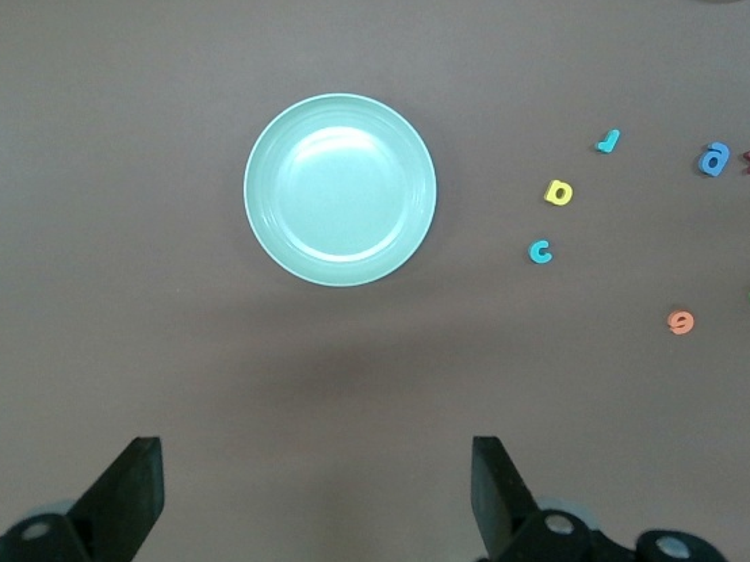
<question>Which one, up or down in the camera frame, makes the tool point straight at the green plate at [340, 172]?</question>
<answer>Up</answer>
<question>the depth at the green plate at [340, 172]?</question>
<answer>~55.5 cm</answer>
